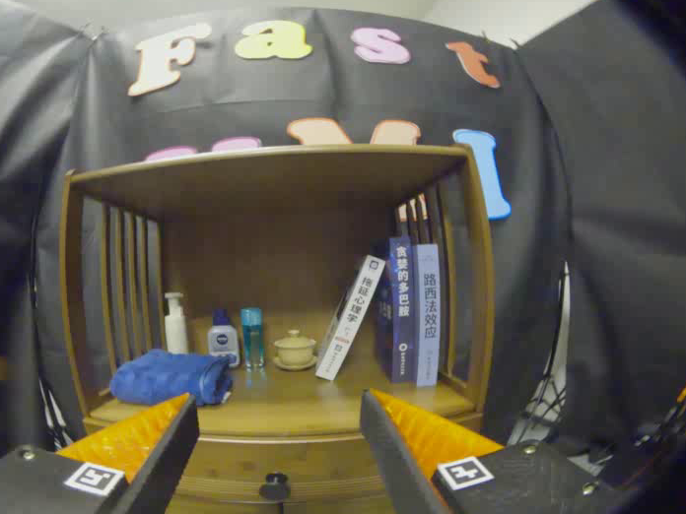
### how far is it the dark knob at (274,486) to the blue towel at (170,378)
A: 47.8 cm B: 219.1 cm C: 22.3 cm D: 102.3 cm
C: 22.3 cm

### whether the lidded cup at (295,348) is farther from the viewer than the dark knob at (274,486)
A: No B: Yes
B: Yes

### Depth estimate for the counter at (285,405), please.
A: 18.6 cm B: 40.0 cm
B: 40.0 cm

